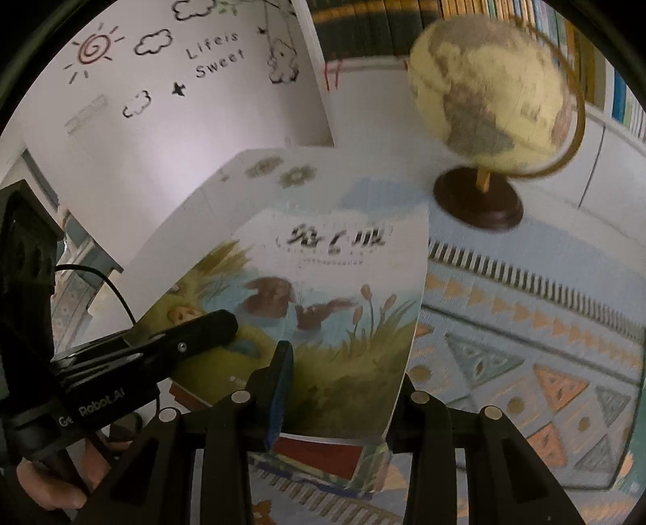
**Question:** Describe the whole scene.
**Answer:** A black gripper is in front of an illustrated book with ducks and grass on its cover, above a patterned cloth with triangles and diamonds. Behind it are a vintage-style globe on a dark base and a row of books. A white surface at the upper left has doodles of a sun and clouds and the words "Life is Sweet", and part of a person's hand shows at the lower left.

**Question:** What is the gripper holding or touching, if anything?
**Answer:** An illustrated book, it appears.

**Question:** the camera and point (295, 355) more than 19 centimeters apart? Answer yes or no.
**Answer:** No.

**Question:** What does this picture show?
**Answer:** It shows a wrist or hand-held camera's view of a black gripper at a colourful illustrated book, with a globe, a row of books and a patterned cloth around it.

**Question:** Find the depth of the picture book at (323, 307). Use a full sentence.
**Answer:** Along the camera's viewing axis, the picture book at (323, 307) is 14.7 centimeters out.

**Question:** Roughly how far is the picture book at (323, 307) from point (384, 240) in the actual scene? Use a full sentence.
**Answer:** The distance of the picture book at (323, 307) from point (384, 240) is about 6.9 centimeters.

